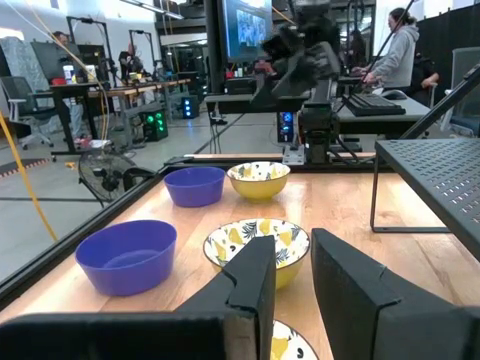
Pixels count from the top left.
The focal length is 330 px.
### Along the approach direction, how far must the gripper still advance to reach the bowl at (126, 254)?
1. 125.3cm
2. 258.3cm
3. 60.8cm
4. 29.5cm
4

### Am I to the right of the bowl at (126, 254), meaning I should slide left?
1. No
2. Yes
2

